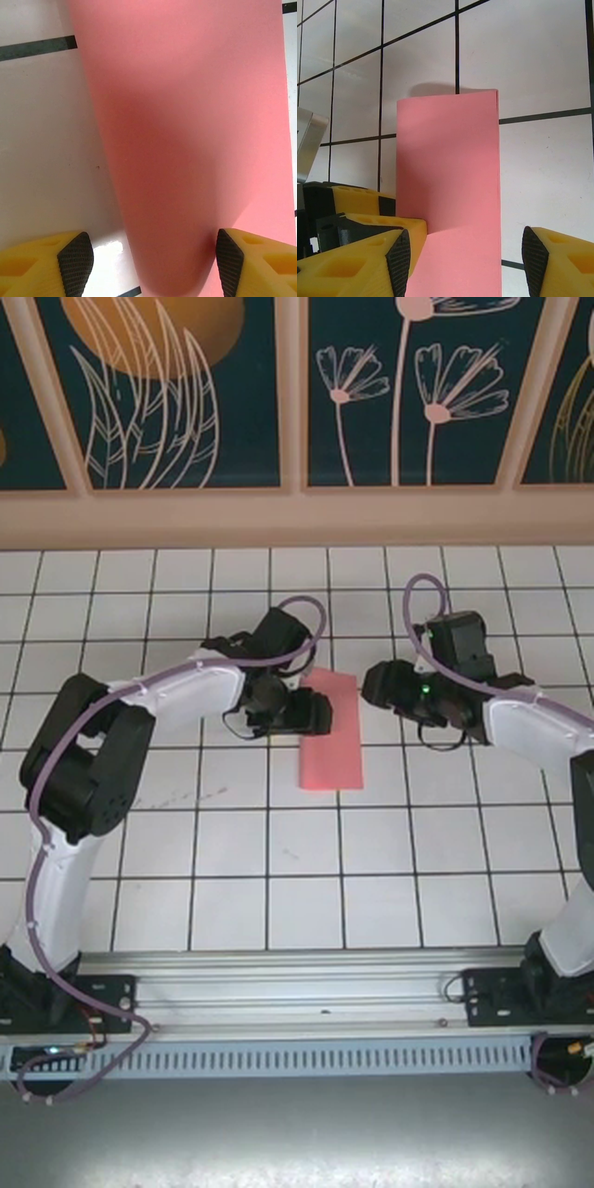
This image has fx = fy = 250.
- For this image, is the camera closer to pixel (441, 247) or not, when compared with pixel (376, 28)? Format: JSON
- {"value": true}
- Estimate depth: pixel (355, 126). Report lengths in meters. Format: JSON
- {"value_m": 0.290}
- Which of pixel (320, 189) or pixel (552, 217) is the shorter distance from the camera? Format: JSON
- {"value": "pixel (552, 217)"}
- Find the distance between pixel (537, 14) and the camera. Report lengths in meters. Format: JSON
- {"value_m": 0.165}
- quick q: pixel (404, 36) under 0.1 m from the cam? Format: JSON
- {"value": false}
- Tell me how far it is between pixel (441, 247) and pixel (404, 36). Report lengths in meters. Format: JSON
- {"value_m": 0.203}
